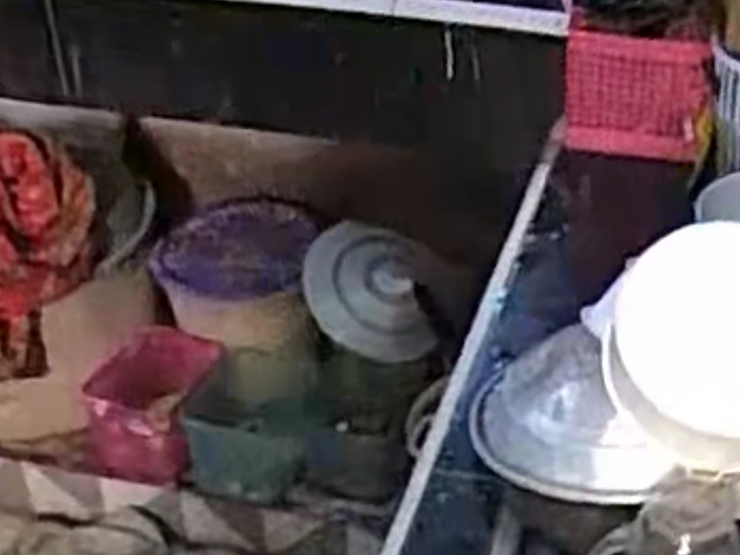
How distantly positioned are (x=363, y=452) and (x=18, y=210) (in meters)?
0.627

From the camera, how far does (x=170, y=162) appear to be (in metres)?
2.303

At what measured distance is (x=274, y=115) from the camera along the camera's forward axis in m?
1.687

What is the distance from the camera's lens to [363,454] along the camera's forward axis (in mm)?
1983

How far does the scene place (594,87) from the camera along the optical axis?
135.1 cm

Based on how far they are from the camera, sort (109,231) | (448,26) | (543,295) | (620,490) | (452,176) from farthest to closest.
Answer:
(109,231) → (452,176) → (448,26) → (543,295) → (620,490)

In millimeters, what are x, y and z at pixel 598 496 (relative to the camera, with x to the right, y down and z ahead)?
(158, 151, 889)

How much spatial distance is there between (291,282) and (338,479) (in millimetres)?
328

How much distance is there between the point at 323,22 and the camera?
156.0 centimetres

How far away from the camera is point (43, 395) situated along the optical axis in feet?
6.941

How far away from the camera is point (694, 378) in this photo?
0.955m

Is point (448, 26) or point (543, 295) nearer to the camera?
point (543, 295)

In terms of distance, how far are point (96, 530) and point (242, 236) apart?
0.541 meters

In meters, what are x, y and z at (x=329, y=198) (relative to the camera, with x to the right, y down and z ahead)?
(-0.061, -0.127, 2.119)

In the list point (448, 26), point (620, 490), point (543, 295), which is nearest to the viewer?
point (620, 490)

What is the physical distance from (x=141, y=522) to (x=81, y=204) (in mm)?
515

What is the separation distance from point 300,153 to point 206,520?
596 mm

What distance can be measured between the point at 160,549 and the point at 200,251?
53.9 centimetres

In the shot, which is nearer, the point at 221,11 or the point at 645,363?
the point at 645,363

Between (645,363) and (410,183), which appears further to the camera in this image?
(410,183)

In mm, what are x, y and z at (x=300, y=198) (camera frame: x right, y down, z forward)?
(-112, -130, 2183)

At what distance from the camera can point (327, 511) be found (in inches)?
79.34

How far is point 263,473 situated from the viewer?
2033mm
